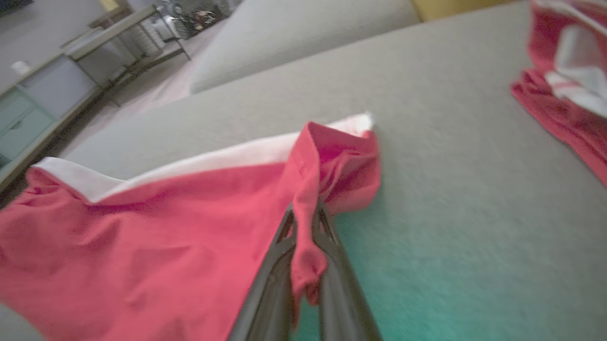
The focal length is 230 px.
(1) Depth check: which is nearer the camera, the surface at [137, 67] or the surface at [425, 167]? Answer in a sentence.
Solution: I'd say the surface at [425, 167].
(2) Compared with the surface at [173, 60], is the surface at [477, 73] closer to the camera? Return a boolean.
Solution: True
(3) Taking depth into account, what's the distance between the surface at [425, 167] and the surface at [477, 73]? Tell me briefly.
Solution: About 10.8cm apart.
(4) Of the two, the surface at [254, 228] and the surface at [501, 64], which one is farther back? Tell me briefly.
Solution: Farther: the surface at [501, 64]
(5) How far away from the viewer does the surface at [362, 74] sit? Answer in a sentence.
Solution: The surface at [362, 74] sits about 23.8cm away.
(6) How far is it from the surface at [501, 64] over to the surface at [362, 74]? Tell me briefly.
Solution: About 11.6cm, straight-line.
